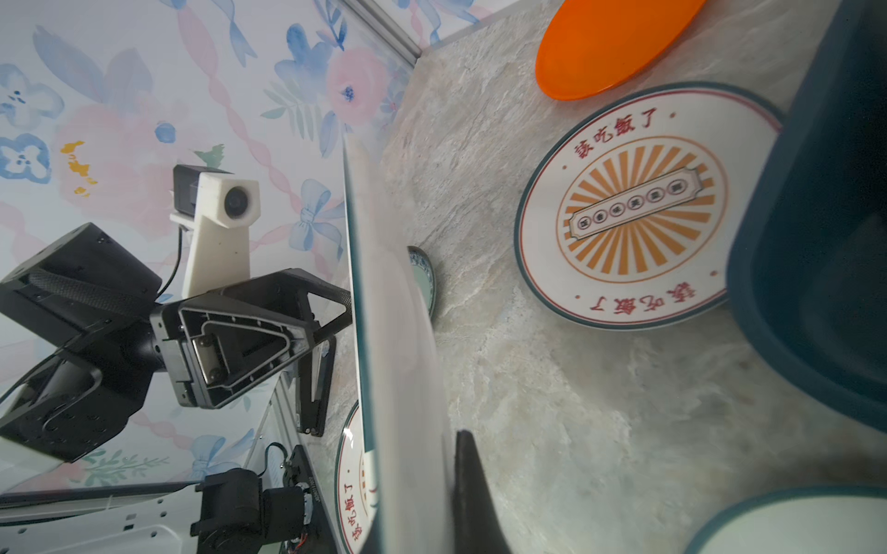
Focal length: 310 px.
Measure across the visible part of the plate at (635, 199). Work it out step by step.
Actual span ≈ 18.3 cm
Edges: (597, 327), (677, 84)
Span in the image = √((677 − 597)² + (327 − 84)²) = 256 px
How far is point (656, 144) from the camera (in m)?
0.248
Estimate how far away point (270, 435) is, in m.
0.664
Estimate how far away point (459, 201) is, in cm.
41.5
